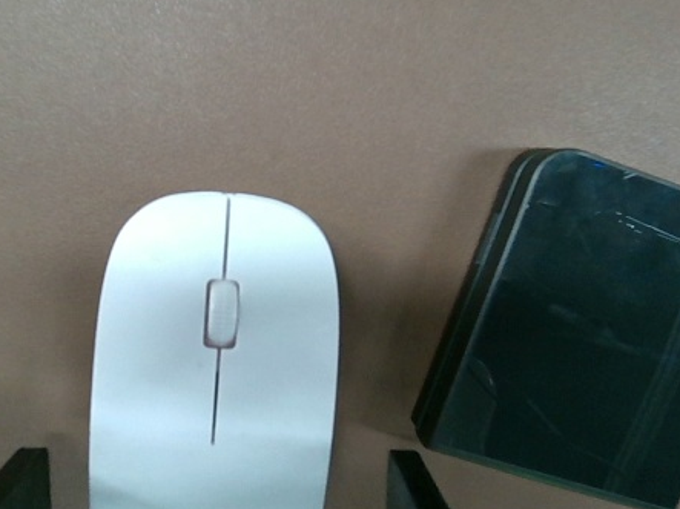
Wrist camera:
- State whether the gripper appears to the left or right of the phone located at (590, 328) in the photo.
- left
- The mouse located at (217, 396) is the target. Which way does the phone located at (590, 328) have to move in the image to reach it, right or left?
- left
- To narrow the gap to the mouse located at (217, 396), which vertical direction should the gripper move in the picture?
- up
